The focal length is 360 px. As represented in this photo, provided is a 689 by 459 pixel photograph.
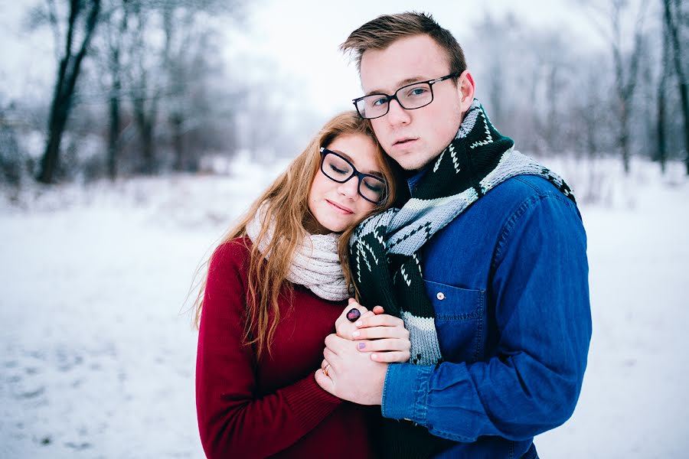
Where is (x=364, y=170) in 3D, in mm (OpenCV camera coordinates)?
(97, -281, 1743)

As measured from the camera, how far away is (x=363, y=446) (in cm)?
155

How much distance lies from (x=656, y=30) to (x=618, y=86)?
2682mm

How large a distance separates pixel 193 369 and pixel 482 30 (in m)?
26.4

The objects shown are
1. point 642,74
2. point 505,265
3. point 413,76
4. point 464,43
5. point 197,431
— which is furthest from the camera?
point 464,43

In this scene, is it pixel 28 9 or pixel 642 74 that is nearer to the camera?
pixel 28 9

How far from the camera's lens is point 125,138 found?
1752 cm

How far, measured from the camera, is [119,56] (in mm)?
15000

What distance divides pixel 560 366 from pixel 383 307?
0.64 meters

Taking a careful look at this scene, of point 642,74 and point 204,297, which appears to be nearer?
point 204,297

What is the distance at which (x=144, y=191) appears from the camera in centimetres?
1216

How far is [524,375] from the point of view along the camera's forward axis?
3.62 ft

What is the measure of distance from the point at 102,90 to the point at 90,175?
333 cm

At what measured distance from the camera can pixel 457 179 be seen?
141 cm

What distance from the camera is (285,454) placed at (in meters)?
1.50

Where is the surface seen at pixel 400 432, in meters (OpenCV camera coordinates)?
(0.21, 0.79, 1.40)

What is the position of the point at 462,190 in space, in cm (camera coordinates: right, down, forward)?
(45, -15, 138)

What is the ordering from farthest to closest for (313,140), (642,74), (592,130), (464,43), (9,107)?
1. (464,43)
2. (642,74)
3. (592,130)
4. (9,107)
5. (313,140)

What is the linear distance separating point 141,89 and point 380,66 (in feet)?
43.6

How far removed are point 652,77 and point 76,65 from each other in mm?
25460

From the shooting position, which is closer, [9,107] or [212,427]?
[212,427]

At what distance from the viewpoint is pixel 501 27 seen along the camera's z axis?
23344 mm

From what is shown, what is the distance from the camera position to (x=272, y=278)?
5.12ft
